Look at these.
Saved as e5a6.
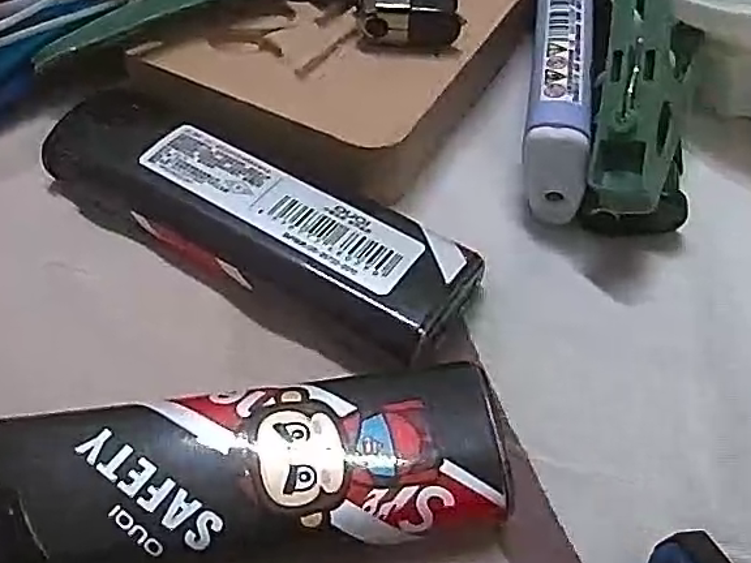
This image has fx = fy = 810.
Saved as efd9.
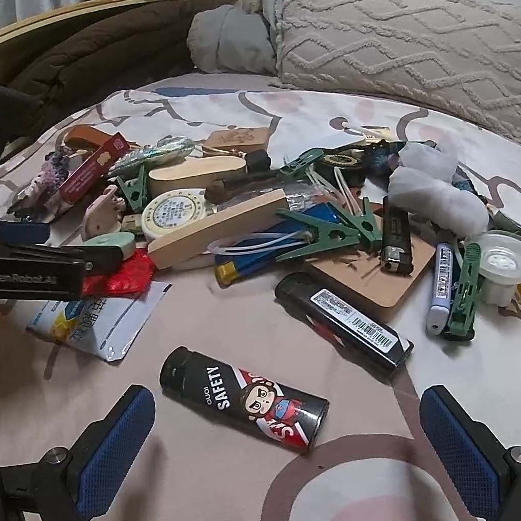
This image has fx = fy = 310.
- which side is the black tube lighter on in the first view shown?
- Left.
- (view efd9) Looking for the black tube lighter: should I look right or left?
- Right.
